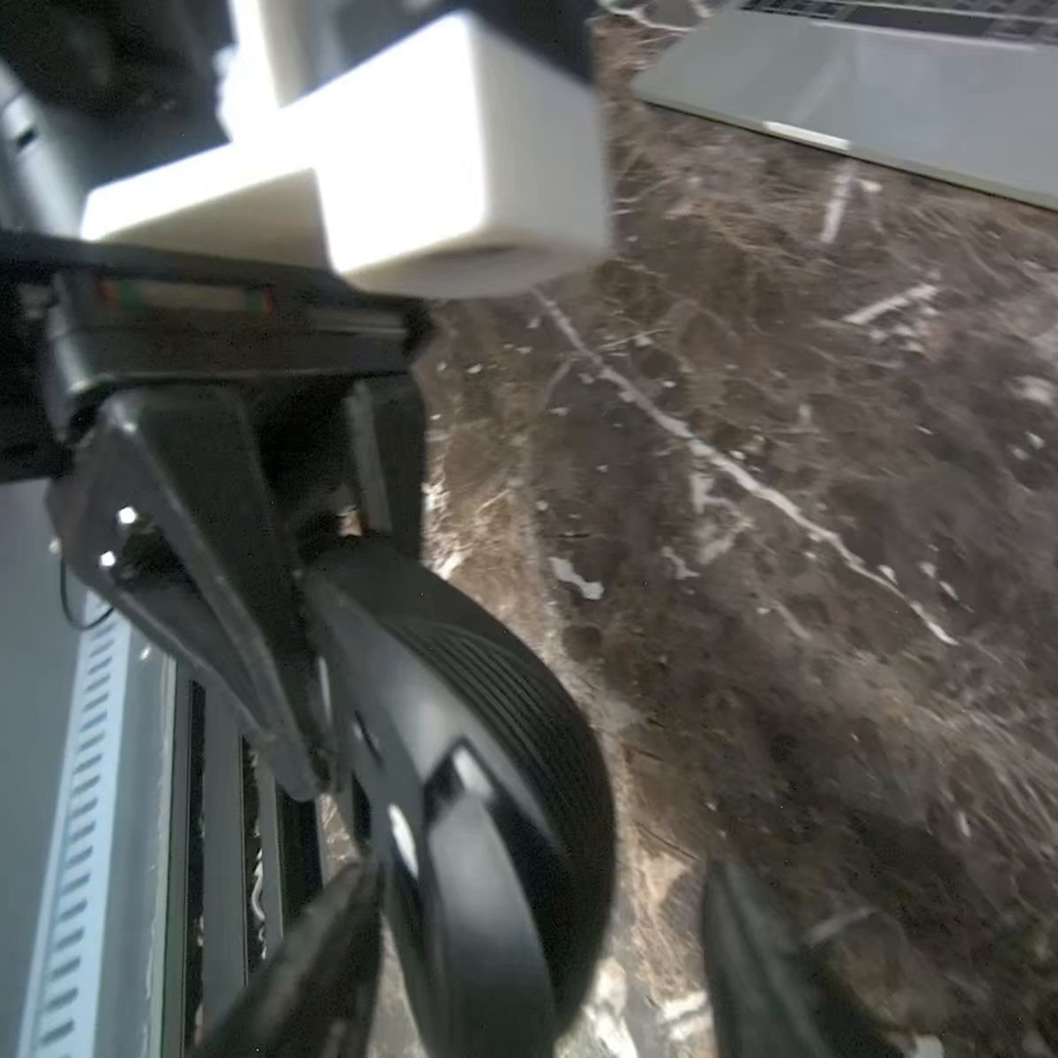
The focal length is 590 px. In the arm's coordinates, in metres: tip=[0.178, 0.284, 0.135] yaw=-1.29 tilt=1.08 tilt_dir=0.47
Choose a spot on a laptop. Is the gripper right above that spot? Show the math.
Laptop: pixel (1034, 100)
Going straight down, the gripper lands at: (539, 883)
Offset right in the image ~ 0.226 m
Offset up in the image ~ 0.331 m
Image right, in the arm's axes = (cos(yaw), sin(yaw)) = (cos(-1.29), sin(-1.29)) = (0.277, -0.961)
Image up, in the arm's axes = (-sin(yaw), cos(yaw)) = (0.961, 0.277)
Move = offset right * image right + offset up * image up = 0.226 * (0.277, -0.961) + 0.331 * (0.961, 0.277) = (0.381, -0.125) m
Target = tip + move = (0.178, 0.284) + (0.381, -0.125) = (0.559, 0.159) m
Distance to move = sqrt(0.381**2 + (-0.125)**2) = 0.401 m
Lined up (within 0.02 m)? 0.401 >= 0.02, so no
